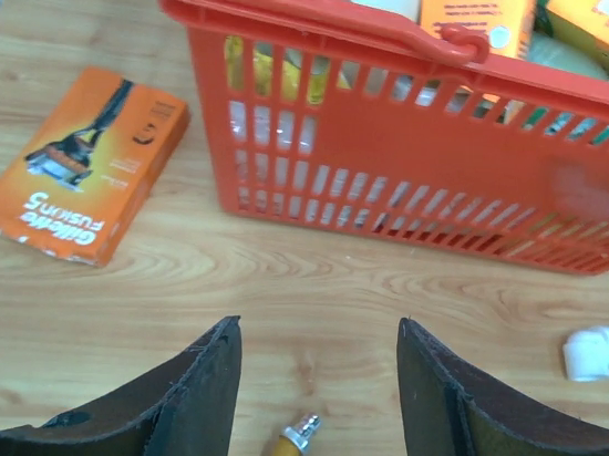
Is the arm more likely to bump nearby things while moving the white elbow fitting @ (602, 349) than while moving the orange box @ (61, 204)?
no
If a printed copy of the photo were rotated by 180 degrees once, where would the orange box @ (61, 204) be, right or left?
right
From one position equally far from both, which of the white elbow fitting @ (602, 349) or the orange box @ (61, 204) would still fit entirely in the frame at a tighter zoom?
the white elbow fitting
